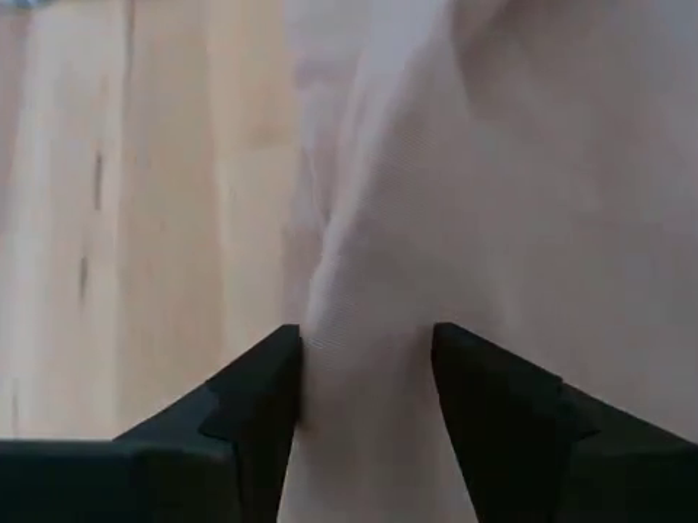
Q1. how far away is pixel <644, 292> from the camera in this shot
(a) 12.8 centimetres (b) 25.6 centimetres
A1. a

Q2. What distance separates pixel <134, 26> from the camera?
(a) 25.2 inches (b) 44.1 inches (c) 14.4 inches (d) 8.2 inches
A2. d

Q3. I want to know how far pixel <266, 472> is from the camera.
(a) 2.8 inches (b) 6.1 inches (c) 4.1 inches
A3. a

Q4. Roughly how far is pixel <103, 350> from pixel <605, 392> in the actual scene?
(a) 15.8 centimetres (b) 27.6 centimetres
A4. a

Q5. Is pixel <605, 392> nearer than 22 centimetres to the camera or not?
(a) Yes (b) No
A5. a

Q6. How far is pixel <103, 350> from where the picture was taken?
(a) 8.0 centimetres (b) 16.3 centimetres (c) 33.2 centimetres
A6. b

